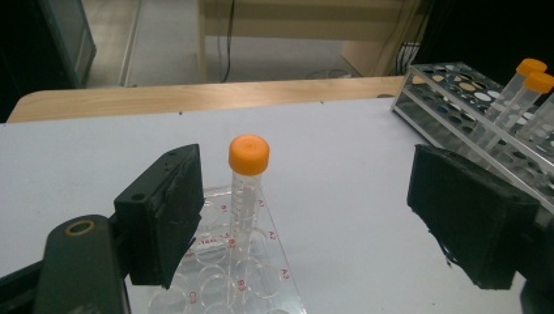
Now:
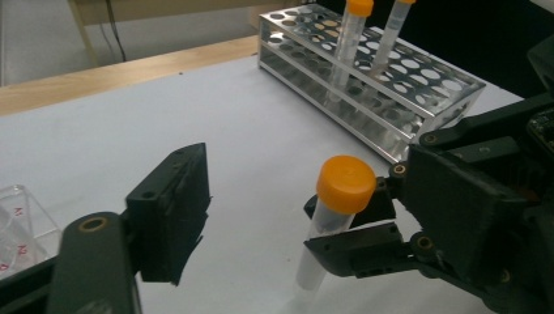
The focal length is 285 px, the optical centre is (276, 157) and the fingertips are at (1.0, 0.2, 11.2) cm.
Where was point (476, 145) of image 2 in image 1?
out of view
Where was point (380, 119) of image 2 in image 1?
[532, 191]
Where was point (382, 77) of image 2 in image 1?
[535, 149]
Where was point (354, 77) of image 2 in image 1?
[507, 144]
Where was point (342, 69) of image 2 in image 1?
[497, 134]
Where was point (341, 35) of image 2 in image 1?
[499, 102]
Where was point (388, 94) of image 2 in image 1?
[544, 167]
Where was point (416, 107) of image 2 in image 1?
out of view
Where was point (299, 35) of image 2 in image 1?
[450, 93]
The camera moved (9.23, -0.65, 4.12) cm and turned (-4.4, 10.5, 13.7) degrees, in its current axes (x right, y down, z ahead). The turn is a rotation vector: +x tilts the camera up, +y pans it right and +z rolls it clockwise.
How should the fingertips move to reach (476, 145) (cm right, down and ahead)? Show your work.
Match in image 1: out of view, so can't triangulate
Depth ≈ 11.7 cm
Right of the camera = (x - centre x) × depth / focal length = (476 - 276) × 11.7 / 285 = 8.2 cm
Down from the camera = (y - centre y) × depth / focal length = (145 - 157) × 11.7 / 285 = -0.5 cm
Offset = (right, down, depth) - fingertips = (8.2, -0.5, 11.7) - (1.0, 0.2, 11.2) = (7.2, -0.7, 0.5) cm
Between the fingers? no
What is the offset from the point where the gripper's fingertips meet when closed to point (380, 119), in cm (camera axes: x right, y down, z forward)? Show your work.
Match in image 1: (532, 191)
Lens distortion: small
With the camera's turn undone = (532, 191) rotated by (4.4, -10.5, -13.7) degrees = (449, 118)
Parallax in x = 449 - 380 = 69 px
Pixels from centre = 449 - 276 = 173 px
Depth = (focal length × move right - pixels from centre × move ahead) / parallax = (285 × 9.23 - 173 × 4.12) / 69 = (2630.55 - 712.76) / 69 = 1917.79 / 69 = 27.8 cm
Right of the camera = (x - centre x) × depth / focal length = (380 - 276) × 27.8 / 285 = 10.1 cm
Down from the camera = (y - centre y) × depth / focal length = (119 - 157) × 27.8 / 285 = -3.7 cm
Offset = (right, down, depth) - fingertips = (10.1, -3.7, 27.8) - (1.0, 0.2, 11.2) = (9.1, -3.9, 16.6) cm
Between the fingers? no
